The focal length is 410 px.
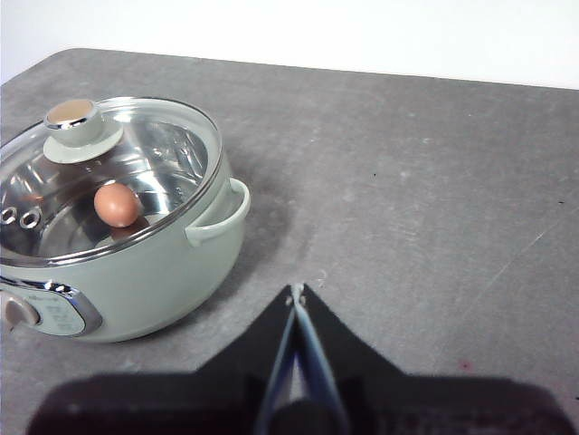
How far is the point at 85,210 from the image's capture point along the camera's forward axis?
0.45m

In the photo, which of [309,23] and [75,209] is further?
[309,23]

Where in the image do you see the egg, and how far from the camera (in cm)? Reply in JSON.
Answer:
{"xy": [116, 205], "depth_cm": 41.9}

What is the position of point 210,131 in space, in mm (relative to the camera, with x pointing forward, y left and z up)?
(410, 87, 85)

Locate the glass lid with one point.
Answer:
(137,154)

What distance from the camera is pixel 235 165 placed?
592 millimetres

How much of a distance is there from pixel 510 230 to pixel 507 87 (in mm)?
331

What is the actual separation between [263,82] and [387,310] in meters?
0.52

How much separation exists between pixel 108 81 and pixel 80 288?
2.047 ft

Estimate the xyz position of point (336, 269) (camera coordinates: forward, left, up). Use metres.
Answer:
(0.448, -0.043, -0.059)

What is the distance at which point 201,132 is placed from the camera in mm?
423

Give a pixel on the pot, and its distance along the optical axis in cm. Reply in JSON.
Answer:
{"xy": [137, 273], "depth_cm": 32.9}

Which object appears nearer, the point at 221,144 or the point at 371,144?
the point at 221,144

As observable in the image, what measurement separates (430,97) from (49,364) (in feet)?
2.09

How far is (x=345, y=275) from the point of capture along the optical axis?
0.44 meters

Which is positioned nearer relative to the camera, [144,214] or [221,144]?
[221,144]

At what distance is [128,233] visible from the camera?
17.24 inches

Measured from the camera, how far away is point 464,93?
675 millimetres

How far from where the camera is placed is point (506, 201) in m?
0.50

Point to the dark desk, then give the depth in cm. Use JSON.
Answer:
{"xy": [434, 181], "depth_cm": 53.2}

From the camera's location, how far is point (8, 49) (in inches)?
38.94
